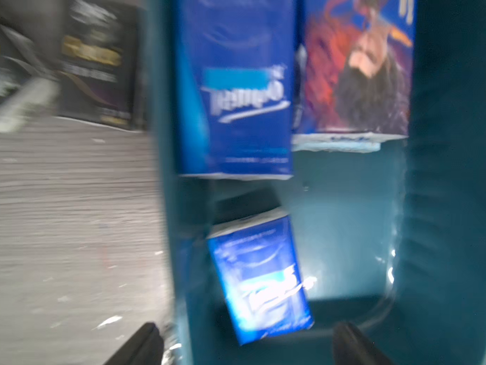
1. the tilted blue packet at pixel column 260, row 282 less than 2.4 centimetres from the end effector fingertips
No
